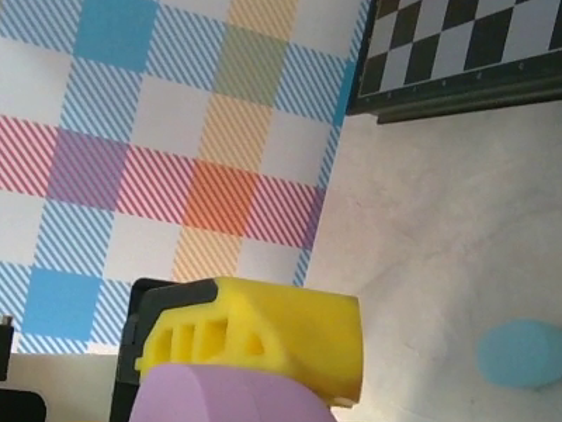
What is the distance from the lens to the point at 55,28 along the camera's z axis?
635mm

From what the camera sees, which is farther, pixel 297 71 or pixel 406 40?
pixel 297 71

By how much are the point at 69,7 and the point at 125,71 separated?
0.315 feet

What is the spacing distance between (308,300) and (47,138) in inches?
24.30

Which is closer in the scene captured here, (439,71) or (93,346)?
(439,71)

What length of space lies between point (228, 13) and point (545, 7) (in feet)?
1.36

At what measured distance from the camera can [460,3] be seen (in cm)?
47.6

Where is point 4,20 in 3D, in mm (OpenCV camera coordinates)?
(-319, -221, 614)

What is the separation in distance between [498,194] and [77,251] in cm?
47.9

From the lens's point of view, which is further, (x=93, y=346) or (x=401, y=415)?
(x=93, y=346)

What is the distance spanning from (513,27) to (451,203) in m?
0.15

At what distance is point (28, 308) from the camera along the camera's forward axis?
2.148 feet

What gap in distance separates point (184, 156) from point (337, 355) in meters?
0.63

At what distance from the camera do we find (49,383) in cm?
16.1

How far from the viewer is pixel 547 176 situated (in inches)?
16.19

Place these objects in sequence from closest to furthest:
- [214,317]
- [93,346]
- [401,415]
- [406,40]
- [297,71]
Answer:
[214,317] < [401,415] < [406,40] < [93,346] < [297,71]

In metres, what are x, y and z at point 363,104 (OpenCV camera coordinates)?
(0.082, -0.108, 0.588)

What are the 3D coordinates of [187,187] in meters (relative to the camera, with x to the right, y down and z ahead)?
(-0.122, -0.030, 0.713)

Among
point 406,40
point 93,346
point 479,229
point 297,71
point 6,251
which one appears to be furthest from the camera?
point 297,71

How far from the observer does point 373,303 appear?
571 mm

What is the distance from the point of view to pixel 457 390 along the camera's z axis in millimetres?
441

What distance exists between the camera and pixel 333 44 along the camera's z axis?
2.510ft

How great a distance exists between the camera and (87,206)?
66.8cm
